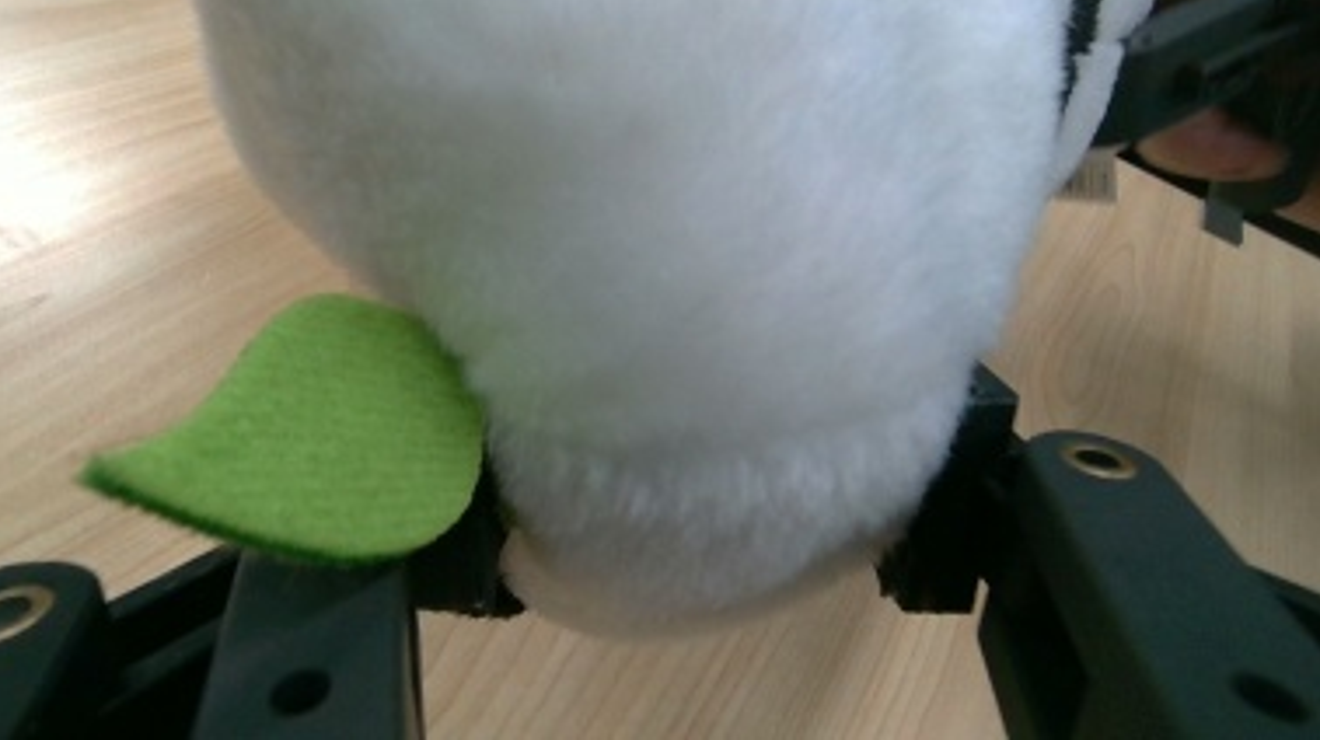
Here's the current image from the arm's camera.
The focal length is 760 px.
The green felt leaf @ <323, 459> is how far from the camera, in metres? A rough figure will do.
0.06
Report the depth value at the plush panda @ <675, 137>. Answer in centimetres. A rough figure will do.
6
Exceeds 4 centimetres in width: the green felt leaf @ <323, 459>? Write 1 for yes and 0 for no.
0
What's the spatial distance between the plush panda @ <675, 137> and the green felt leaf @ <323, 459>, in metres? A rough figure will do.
0.04
